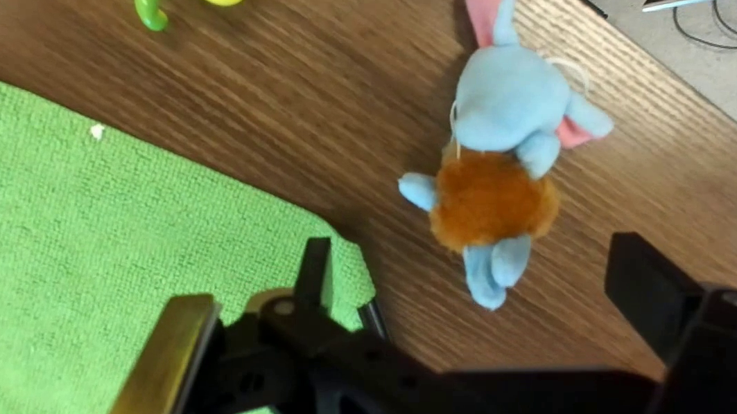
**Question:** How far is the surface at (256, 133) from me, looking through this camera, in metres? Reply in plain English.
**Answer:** It's about 0.200 metres away.

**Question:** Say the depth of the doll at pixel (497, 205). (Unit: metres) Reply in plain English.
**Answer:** 0.166 metres from the camera.

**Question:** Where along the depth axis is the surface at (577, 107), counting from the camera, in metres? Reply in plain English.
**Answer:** About 0.172 metres.

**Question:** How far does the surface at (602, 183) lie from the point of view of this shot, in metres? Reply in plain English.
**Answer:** 0.205 metres or so.

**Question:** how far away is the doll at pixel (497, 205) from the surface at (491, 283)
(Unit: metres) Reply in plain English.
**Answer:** They're about 0.027 metres apart.

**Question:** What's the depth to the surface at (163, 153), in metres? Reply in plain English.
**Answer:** About 0.200 metres from the camera.

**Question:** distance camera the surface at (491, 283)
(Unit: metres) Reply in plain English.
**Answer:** 0.170 metres or so.

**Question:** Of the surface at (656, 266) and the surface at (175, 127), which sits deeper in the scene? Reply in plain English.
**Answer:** The surface at (175, 127) is farther.

